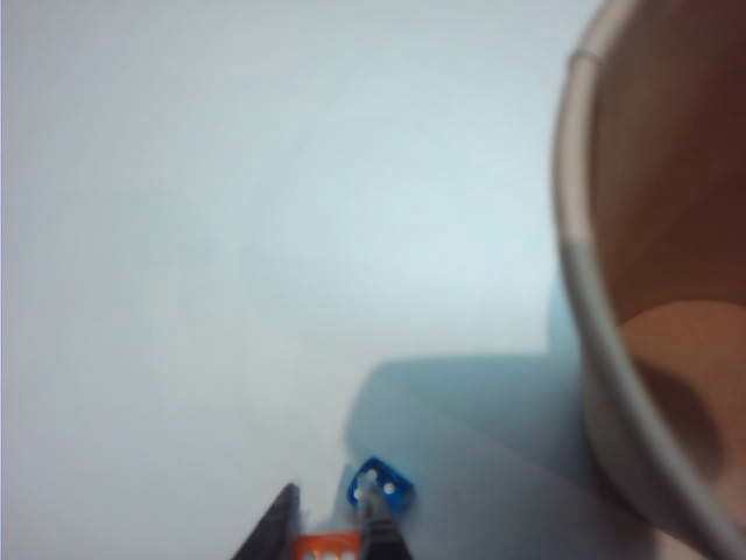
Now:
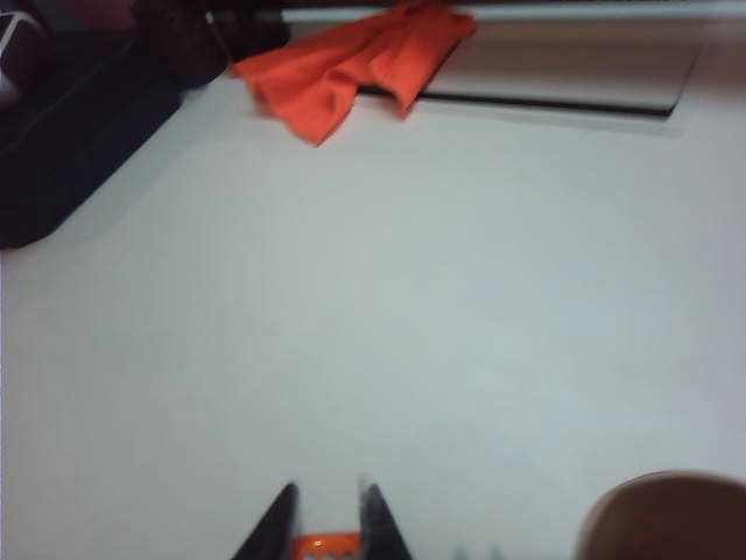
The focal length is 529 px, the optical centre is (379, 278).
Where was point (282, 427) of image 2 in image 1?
[66, 165]
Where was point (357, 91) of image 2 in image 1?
out of view
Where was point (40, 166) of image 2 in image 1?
out of view
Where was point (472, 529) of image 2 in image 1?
[359, 270]
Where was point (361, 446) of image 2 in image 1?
[187, 175]
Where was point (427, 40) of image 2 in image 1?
out of view
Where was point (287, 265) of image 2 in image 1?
out of view
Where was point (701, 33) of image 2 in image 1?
out of view
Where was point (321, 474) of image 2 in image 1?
[123, 223]
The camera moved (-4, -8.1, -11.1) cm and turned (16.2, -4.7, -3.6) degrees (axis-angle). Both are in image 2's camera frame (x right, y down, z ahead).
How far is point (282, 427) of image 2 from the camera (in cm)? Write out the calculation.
Match in image 1: (66, 165)
Lens distortion: small
With the camera's turn undone = (66, 165) rotated by (-16.2, 4.7, 3.6) degrees = (131, 301)
Shift in x = 131 - 282 = -151 px
Pixels from centre = 131 - 379 = -248 px
Depth = (focal length * move right - pixels from centre * move ahead) / shift = (529 * (-4) - (-248) * (-11.1)) / (-151) = (-2116 - 2752.8) / (-151) = -4868.8 / (-151) = 32.2 cm
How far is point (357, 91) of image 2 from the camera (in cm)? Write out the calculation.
Match in image 1: out of view, so can't triangulate
Depth by eye ~ 54.3 cm
